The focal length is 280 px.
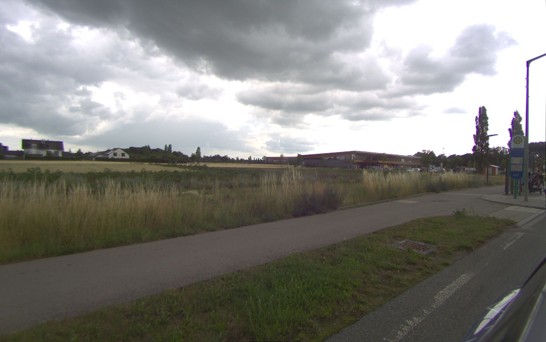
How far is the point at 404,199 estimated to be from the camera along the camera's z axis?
1308 centimetres

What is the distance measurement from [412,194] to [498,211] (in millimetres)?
5080

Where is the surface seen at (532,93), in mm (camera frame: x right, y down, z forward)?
(11386, -3076, 12227)

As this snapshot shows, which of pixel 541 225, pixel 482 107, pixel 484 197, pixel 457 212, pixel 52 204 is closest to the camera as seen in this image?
pixel 52 204

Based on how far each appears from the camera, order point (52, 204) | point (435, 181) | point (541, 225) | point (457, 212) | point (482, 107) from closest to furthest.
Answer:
point (52, 204), point (541, 225), point (457, 212), point (435, 181), point (482, 107)

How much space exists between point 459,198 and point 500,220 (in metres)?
5.91

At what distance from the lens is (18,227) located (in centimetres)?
529

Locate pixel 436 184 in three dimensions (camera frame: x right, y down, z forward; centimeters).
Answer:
(968, 95, 1637)

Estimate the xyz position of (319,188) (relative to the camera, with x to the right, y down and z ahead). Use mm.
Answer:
(1935, 773, 10972)

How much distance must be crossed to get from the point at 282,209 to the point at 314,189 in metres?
1.57

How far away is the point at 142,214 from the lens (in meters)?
6.71

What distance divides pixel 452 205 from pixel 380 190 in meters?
3.43

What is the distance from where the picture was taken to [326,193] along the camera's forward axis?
34.2ft

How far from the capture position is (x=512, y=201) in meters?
11.8

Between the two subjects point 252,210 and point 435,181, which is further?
point 435,181

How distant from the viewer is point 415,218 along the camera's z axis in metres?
8.21

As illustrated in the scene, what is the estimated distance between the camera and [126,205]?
21.3 ft

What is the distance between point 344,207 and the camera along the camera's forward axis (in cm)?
1064

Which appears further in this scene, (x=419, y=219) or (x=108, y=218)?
(x=419, y=219)

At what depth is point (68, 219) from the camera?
5419 mm

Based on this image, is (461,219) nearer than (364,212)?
Yes

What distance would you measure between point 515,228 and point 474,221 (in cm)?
88

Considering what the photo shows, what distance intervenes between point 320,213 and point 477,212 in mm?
4641
